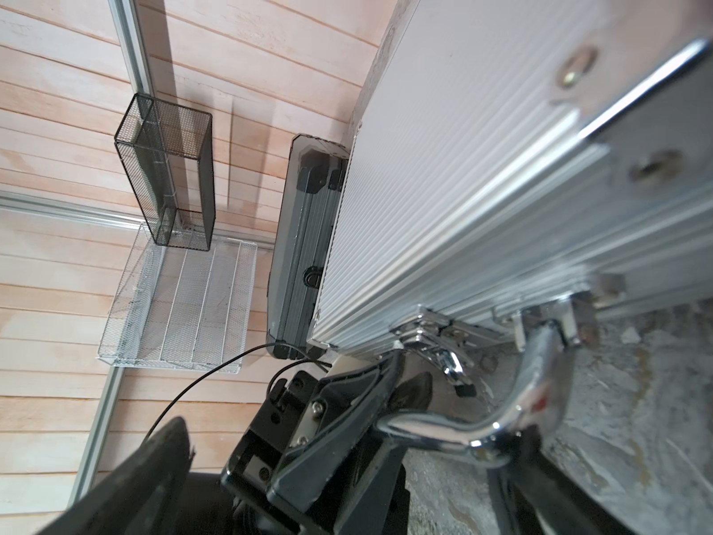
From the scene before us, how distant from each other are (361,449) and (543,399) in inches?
3.75

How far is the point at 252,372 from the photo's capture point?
81.5 centimetres

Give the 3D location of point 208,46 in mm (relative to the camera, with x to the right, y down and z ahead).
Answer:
(-249, -345, 480)

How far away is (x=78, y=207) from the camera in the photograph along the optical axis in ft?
2.569

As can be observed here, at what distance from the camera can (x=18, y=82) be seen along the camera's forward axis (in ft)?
1.673

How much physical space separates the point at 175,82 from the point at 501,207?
0.664 metres

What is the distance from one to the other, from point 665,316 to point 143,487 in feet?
0.572

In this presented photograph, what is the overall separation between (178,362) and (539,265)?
2.625 ft

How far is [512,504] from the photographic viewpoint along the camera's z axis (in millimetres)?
84

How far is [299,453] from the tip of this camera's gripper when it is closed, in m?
0.066

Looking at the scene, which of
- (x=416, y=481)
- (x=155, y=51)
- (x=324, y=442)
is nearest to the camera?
(x=324, y=442)

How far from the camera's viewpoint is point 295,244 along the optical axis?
1.351ft

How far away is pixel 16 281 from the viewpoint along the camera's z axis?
70.0 centimetres

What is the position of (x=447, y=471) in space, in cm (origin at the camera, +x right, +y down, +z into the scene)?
(6.2, 13.2, 21.4)

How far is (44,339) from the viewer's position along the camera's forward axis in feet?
2.236

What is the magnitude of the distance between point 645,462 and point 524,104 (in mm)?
133

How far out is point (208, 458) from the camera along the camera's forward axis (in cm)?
71.1

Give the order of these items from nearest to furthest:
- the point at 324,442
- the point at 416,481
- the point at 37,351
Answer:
the point at 324,442
the point at 416,481
the point at 37,351

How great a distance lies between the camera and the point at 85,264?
76.8cm

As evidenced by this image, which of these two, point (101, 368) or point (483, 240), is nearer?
point (483, 240)

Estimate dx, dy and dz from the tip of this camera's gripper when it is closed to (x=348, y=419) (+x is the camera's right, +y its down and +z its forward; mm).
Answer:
(1, 15, 42)

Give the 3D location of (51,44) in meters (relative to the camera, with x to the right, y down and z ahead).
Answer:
(-0.514, -0.350, 0.463)

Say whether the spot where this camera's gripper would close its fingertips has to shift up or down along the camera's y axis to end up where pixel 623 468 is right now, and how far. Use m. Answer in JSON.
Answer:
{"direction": "down", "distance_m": 0.023}

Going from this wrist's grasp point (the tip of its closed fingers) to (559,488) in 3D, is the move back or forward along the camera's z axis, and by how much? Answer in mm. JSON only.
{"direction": "back", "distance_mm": 28}

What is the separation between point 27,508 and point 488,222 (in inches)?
38.93

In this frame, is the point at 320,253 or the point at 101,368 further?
the point at 101,368

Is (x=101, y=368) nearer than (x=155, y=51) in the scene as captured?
No
